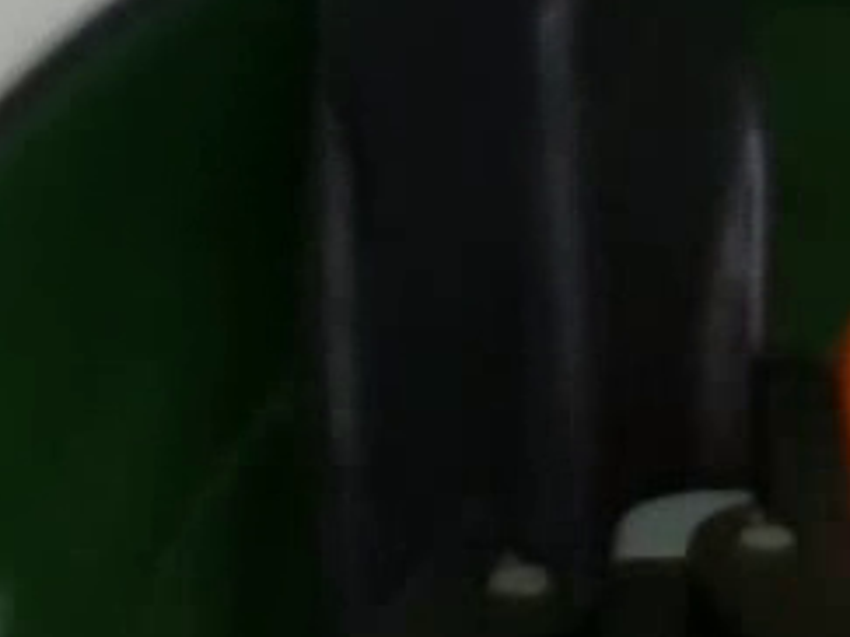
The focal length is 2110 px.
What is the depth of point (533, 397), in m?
0.182
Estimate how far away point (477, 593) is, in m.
0.129
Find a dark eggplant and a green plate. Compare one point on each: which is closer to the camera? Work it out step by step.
Dark eggplant: at (536, 320), depth ≈ 18.5 cm
Green plate: at (8, 607), depth ≈ 22.8 cm
Compare the depths: 18.5 < 22.8
Answer: dark eggplant
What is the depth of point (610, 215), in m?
0.189
